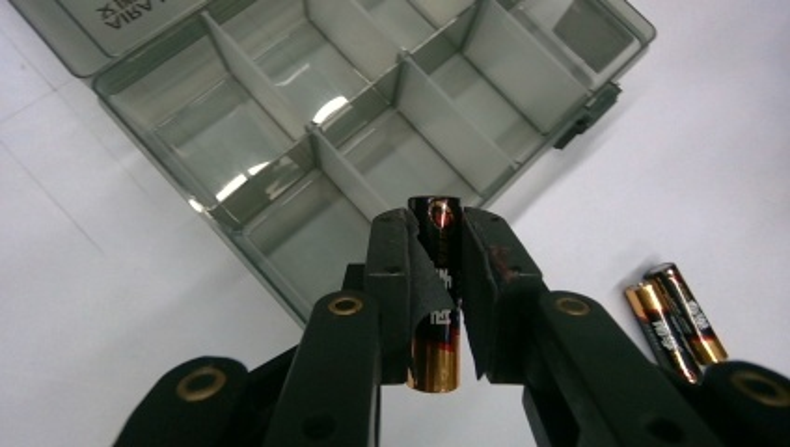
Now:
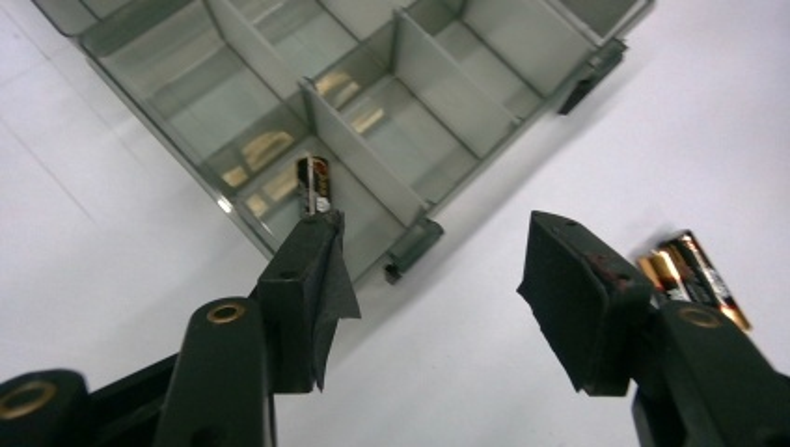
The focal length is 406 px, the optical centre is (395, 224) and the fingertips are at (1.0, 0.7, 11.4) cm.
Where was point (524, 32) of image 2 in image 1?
[522, 71]
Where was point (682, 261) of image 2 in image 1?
[666, 293]
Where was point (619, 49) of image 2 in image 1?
[614, 92]
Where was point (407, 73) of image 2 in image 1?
[408, 108]
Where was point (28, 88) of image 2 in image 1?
[35, 119]
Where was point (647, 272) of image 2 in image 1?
[634, 303]
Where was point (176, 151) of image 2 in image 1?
[178, 185]
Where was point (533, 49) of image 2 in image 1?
[531, 87]
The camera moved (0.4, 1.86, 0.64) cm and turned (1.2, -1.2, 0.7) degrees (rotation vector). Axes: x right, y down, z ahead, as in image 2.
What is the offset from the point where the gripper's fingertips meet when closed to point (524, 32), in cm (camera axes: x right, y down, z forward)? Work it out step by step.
Match in image 1: (522, 71)
Lens distortion: small
Corrected for the turn = (522, 71) rotated by (-1.2, 1.2, -0.7) degrees = (529, 78)
Disparity in y = 78 - 32 = 46 px
Pixels from centre = 78 - 224 = -146 px
Depth = (focal length · move down - pixels from centre · move ahead) / disparity = (406 · 1.86 - (-146) · 0.64) / 46 = (755.16 - (-93.44)) / 46 = 848.6 / 46 = 18.4 cm
Right of the camera = (x - centre x) · depth / focal length = (524 - 395) · 18.4 / 406 = 5.8 cm
Down from the camera = (y - centre y) · depth / focal length = (32 - 224) · 18.4 / 406 = -8.7 cm
Offset = (right, down, depth) - fingertips = (5.8, -8.7, 18.4) - (1.0, 0.7, 11.4) = (4.8, -9.4, 7.0) cm
Between the fingers? no
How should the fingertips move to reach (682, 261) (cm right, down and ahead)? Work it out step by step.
Match in image 1: (666, 293)
Lens distortion: small
Corrected for the turn = (666, 293) rotated by (-1.2, 1.2, -0.7) degrees = (680, 299)
Disparity in y = 299 - 261 = 38 px
Pixels from centre = 299 - 224 = 75 px
Depth = (focal length · move down - pixels from centre · move ahead) / disparity = (406 · 1.86 - 75 · 0.64) / 38 = (755.16 - 48) / 38 = 707.16 / 38 = 18.6 cm
Right of the camera ≈ 13.3 cm
Down from the camera ≈ 1.7 cm
Offset = (right, down, depth) - fingertips = (13.3, 1.7, 18.6) - (1.0, 0.7, 11.4) = (12.3, 1.0, 7.2) cm
Between the fingers? no
